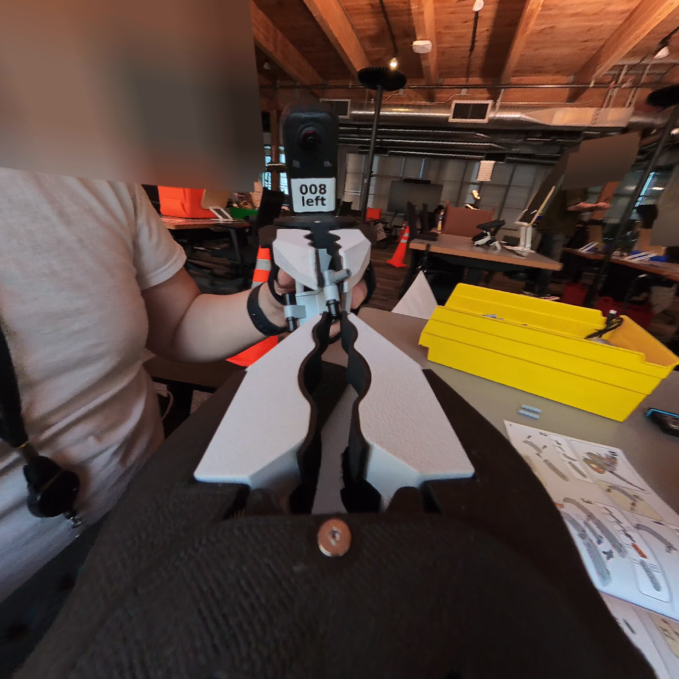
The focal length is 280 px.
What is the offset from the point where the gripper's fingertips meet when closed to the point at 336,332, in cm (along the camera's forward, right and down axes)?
(11.7, -0.1, 0.7)

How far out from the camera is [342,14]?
12.616 feet

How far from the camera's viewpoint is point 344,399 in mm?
366

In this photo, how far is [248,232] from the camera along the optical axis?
2.918 meters

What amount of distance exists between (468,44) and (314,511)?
628.8 centimetres

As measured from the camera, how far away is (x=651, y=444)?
0.347 meters

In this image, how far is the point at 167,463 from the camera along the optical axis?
67 mm

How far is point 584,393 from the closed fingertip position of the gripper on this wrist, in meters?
0.416

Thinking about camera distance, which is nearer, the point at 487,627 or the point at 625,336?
the point at 487,627

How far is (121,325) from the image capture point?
0.894ft

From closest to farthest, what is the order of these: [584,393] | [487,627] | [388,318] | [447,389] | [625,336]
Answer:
1. [487,627]
2. [447,389]
3. [584,393]
4. [625,336]
5. [388,318]

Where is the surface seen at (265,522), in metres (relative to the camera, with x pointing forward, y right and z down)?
(0.052, -0.014, 0.034)

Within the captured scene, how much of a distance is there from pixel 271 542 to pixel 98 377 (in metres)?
0.285

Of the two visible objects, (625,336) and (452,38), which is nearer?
(625,336)

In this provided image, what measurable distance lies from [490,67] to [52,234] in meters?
6.825

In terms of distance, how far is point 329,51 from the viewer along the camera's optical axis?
4666 mm

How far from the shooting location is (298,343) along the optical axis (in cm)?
10.8

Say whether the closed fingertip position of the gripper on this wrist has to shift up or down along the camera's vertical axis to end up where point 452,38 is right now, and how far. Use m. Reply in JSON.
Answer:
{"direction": "up", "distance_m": 4.350}

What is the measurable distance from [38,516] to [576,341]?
1.827 feet

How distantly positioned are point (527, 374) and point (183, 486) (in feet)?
1.532

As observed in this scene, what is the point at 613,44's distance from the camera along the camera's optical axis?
370.3 cm

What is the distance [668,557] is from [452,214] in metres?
2.891

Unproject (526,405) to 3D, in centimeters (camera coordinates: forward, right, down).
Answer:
(38.7, 25.4, 9.0)

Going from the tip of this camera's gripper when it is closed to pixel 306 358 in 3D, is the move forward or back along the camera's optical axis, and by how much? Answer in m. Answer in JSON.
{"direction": "back", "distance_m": 0.053}

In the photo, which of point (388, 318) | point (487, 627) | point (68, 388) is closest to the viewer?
point (487, 627)

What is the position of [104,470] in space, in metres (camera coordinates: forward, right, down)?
(0.255, -0.210, 0.117)

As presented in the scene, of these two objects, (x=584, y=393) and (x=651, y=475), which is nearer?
(x=651, y=475)
